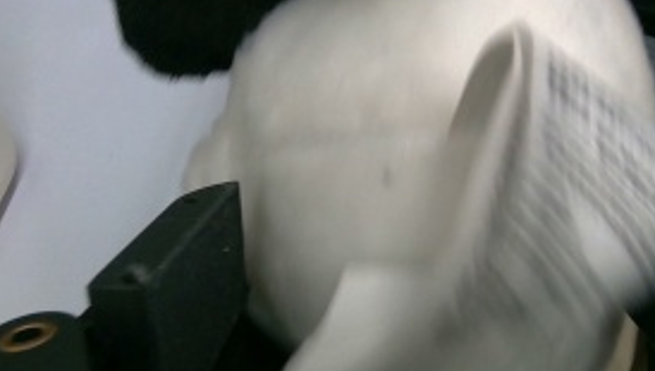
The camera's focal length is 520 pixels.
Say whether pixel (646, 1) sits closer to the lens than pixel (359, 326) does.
No.

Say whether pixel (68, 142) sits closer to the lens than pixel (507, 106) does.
No.

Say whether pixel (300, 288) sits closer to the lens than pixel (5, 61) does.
Yes.

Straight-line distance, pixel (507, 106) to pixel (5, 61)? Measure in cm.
37.6cm.

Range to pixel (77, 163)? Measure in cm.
31.8cm.

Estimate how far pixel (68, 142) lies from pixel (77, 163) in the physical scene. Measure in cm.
1.7cm.

